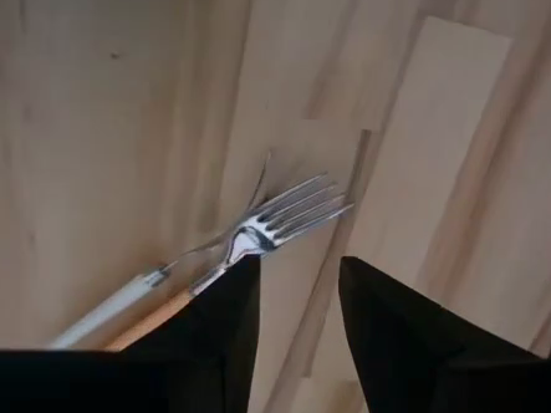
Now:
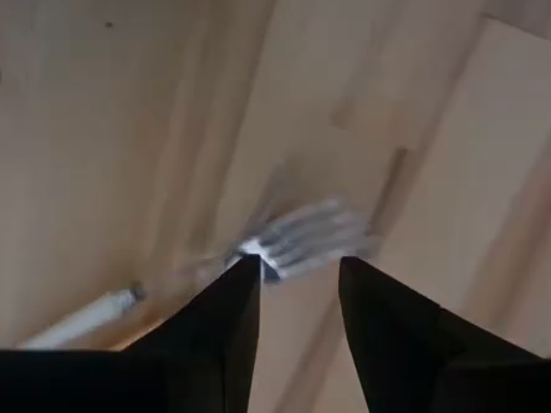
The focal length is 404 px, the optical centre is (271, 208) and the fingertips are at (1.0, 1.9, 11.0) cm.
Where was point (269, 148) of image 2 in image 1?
[257, 143]
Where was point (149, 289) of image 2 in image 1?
[172, 266]
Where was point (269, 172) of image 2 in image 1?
[259, 162]
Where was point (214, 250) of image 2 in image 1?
[221, 229]
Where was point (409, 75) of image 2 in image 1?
[365, 69]
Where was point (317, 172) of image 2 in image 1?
[299, 157]
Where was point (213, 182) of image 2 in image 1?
[214, 175]
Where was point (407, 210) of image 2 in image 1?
[375, 180]
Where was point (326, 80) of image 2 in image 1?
[297, 80]
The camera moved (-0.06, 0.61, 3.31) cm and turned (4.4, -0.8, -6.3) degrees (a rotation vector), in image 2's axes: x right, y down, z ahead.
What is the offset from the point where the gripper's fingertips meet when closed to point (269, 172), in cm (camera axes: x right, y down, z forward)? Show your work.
Same point in image 1: (259, 162)
Lens distortion: small
Corrected for the turn = (259, 162) rotated by (-4.4, 0.8, 6.3) degrees = (268, 192)
Parallax in y = 192 - 172 = 20 px
Pixels from centre = 192 - 208 = -16 px
Depth = (focal length · move down - pixels from centre · move ahead) / parallax = (404 · 0.61 - (-16) · 3.31) / 20 = (246.44 - (-52.96)) / 20 = 299.4 / 20 = 15.0 cm
Right of the camera = (x - centre x) · depth / focal length = (269 - 271) · 15.0 / 404 = -0.1 cm
Down from the camera = (y - centre y) · depth / focal length = (172 - 208) · 15.0 / 404 = -1.3 cm
From the fingertips = (right, down, depth) - fingertips = (-0.1, -1.3, 15.0) - (1.0, 1.9, 11.0) = (-1.1, -3.2, 4.0) cm
Between the fingers? no
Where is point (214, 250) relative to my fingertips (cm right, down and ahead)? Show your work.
Same point in image 1: (221, 229)
Lens distortion: small
Corrected for the turn = (221, 229) rotated by (-4.4, 0.8, 6.3) degrees = (223, 255)
Parallax in x = 223 - 214 = 9 px, too small to triangulate
Estimated depth ≈ 16.3 cm
Right of the camera = (x - centre x) · depth / focal length = (214 - 271) · 16.3 / 404 = -2.3 cm
Down from the camera = (y - centre y) · depth / focal length = (250 - 208) · 16.3 / 404 = 1.7 cm
From the fingertips = (right, down, depth) - fingertips = (-2.3, 1.7, 16.3) - (1.0, 1.9, 11.0) = (-3.3, -0.2, 5.3) cm
Between the fingers? no
